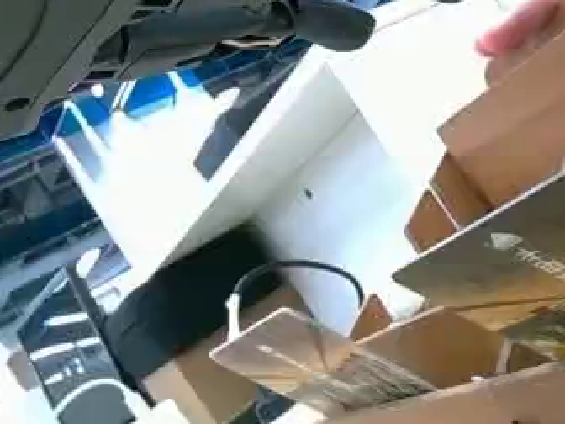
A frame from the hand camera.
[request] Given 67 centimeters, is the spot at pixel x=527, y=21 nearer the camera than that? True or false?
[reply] true
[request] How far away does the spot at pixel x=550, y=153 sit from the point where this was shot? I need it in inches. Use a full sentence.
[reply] From the lens, the spot at pixel x=550, y=153 is about 10.4 inches away.
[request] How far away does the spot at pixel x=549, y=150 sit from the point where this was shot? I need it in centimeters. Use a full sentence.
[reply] The range from the camera to the spot at pixel x=549, y=150 is 26.3 centimeters.
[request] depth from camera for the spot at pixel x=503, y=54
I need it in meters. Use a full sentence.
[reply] The distance between the lens and the spot at pixel x=503, y=54 is 0.287 meters.
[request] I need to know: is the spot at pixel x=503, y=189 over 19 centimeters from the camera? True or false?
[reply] true
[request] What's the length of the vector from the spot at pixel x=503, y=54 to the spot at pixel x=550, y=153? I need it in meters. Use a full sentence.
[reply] A string stretched from the spot at pixel x=503, y=54 to the spot at pixel x=550, y=153 would measure 0.050 meters.
